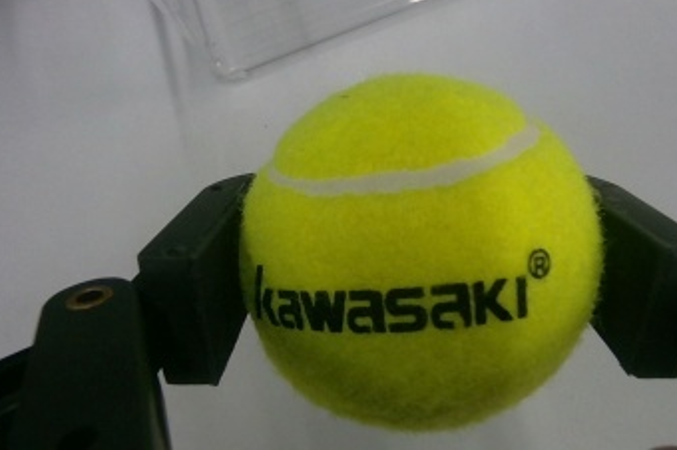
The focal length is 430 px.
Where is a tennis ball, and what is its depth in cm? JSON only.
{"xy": [417, 249], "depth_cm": 6.5}
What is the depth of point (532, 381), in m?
0.07
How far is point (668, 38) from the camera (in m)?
0.19
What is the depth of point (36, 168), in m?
0.21
